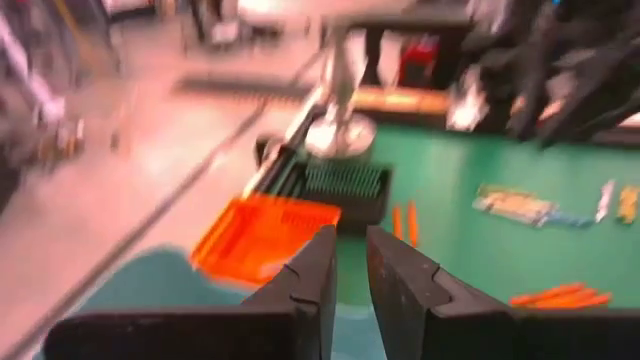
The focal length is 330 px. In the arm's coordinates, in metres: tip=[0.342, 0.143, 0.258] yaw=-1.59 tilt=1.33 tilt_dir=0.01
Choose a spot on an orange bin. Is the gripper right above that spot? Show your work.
Orange bin: at (265, 226)
Going straight down, the gripper lands: below the image
Offset right in the image ≈ -0.112 m
Offset up in the image ≈ 0.265 m
Image right, in the arm's axes = (cos(yaw), sin(yaw)) = (cos(-1.59), sin(-1.59)) = (-0.019, -1.000)
Image up, in the arm's axes = (-sin(yaw), cos(yaw)) = (1.000, -0.019)
Move = offset right × image right + offset up × image up = -0.112 × (-0.019, -1.000) + 0.265 × (1.000, -0.019) = (0.267, 0.107) m
Goal = tip + move = (0.342, 0.143) + (0.267, 0.107) = (0.609, 0.250) m
Distance to move = √(0.267² + 0.107²) = 0.288 m
Lined up (within 0.02 m)? 0.288 ≥ 0.02, so no
